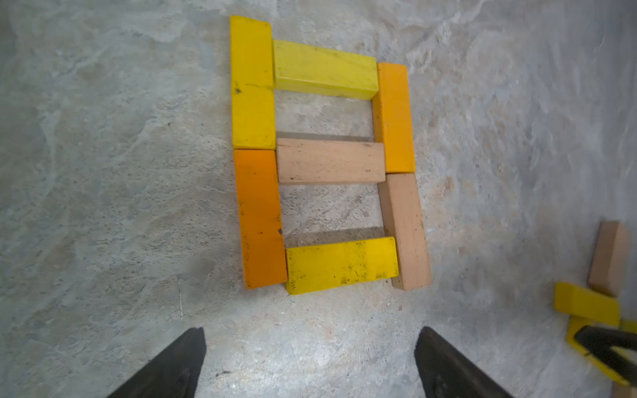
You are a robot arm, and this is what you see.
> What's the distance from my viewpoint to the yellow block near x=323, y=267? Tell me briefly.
15.8 centimeters or so.
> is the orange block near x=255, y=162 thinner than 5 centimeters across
yes
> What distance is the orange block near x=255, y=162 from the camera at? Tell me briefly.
Maybe 15.3 centimeters.
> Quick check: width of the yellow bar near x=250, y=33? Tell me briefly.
Somewhere near 2.9 centimeters.
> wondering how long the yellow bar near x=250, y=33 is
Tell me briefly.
Best guess, 9.0 centimeters.
